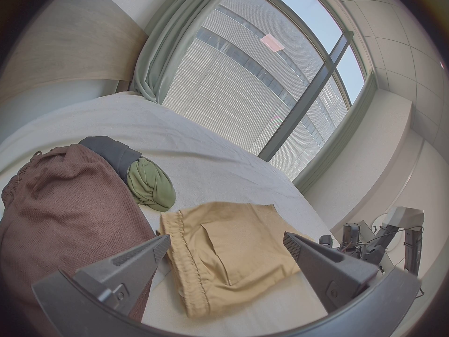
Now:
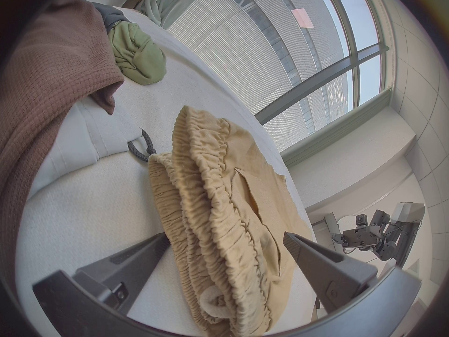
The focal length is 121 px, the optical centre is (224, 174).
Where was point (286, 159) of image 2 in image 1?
[306, 180]
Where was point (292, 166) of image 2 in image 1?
[313, 184]
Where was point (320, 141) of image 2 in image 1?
[332, 150]
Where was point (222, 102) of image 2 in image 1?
[227, 171]
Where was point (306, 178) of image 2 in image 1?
[330, 191]
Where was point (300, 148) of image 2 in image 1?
[315, 164]
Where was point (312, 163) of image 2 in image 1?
[332, 174]
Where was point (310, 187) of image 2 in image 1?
[337, 199]
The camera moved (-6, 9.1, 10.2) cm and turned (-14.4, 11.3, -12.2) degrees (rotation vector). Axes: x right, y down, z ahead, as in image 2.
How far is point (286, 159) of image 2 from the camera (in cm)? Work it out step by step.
Same point in image 1: (306, 180)
Lens distortion: too large to triangulate
Depth ≈ 181.0 cm
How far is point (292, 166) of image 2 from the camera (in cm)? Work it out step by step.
Same point in image 1: (313, 184)
Lens distortion: too large to triangulate
Depth ≈ 196.4 cm
